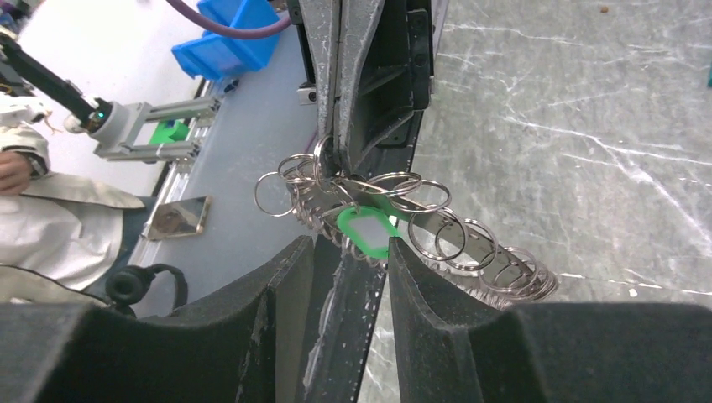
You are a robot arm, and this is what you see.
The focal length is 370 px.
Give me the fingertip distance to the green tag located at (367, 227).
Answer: 1.2 cm.
